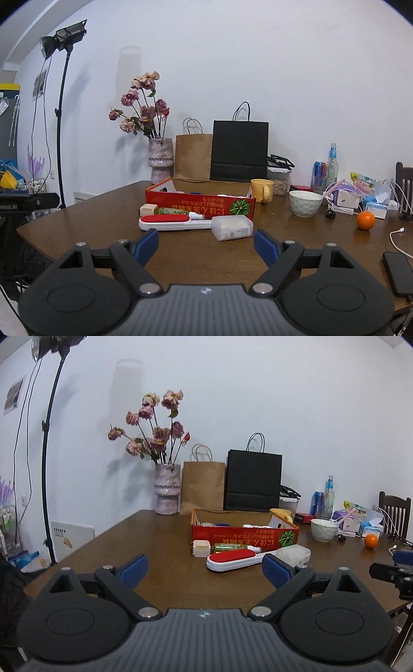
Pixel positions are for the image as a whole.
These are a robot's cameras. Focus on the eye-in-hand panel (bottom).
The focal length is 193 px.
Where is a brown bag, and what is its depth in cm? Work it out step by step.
Position in the image: (202, 487)
Edges: (181, 478), (224, 481)
Span in pixels = √((224 − 181)² + (481 − 478)²) = 43 px
Actual span ≈ 21.0 cm
Depth = focal length × actual span ÷ span in pixels = 193 × 21.0 ÷ 43 = 94.3 cm
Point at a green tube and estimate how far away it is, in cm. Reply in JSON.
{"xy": [229, 546], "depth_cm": 49.6}
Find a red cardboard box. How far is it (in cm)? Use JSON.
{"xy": [242, 536], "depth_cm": 53.3}
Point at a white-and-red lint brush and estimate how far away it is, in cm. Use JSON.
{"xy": [232, 559], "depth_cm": 42.3}
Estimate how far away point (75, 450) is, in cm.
97.4
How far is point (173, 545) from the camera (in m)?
0.556
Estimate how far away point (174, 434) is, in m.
0.763
